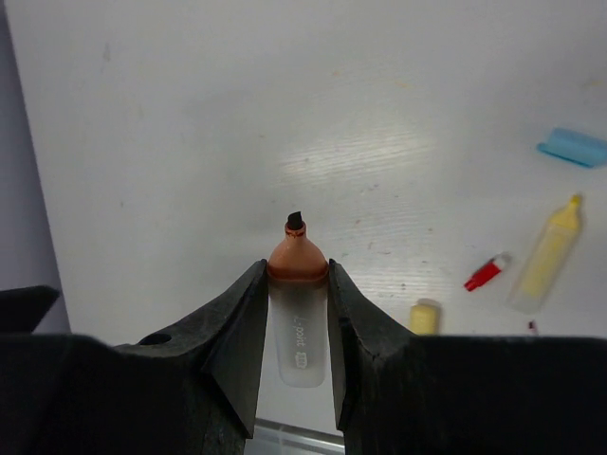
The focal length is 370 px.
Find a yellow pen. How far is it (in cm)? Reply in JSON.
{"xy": [561, 231], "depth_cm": 29.2}
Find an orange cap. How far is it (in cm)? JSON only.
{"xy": [296, 261], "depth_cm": 13.3}
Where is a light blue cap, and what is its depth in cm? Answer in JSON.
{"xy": [580, 149], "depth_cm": 26.9}
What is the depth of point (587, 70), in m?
0.276
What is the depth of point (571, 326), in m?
0.305
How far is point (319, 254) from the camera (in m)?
0.136
